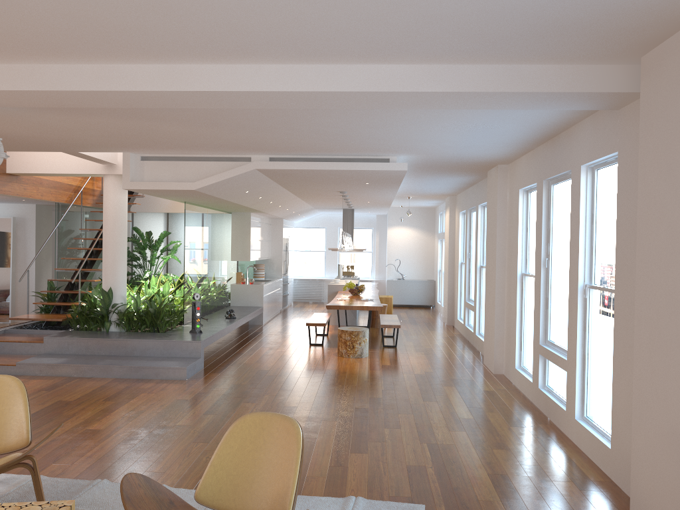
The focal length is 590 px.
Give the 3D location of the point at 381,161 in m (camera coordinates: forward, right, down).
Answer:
(7.09, 0.50, -1.12)

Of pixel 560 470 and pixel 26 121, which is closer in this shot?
pixel 560 470

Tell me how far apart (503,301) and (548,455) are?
315 cm

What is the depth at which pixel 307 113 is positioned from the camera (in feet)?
15.8

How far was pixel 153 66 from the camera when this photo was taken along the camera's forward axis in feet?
12.7

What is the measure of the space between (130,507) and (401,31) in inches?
107

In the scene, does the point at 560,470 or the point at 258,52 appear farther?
the point at 560,470

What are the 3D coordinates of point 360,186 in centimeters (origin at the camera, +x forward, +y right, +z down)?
(892, 32, -103)

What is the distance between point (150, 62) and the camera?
382 centimetres

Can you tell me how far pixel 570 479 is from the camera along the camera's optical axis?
4.18m

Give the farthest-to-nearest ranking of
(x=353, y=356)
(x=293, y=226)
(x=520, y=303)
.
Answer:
(x=293, y=226) > (x=353, y=356) > (x=520, y=303)

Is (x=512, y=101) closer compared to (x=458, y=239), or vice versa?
(x=512, y=101)

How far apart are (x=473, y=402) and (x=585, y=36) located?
4.07 metres

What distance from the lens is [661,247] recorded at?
3.27 m

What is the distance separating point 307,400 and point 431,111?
3.25m

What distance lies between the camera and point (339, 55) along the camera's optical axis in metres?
3.62

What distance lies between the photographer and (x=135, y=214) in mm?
12695

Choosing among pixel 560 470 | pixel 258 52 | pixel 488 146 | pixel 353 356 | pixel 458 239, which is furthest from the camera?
pixel 458 239

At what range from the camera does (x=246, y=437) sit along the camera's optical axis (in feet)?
10.1

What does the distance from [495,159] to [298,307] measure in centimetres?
906

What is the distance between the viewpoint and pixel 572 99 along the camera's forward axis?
12.9 feet

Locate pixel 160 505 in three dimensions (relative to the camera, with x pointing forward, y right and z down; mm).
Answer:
(2764, -843, 1174)

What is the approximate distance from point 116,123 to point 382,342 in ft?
19.7
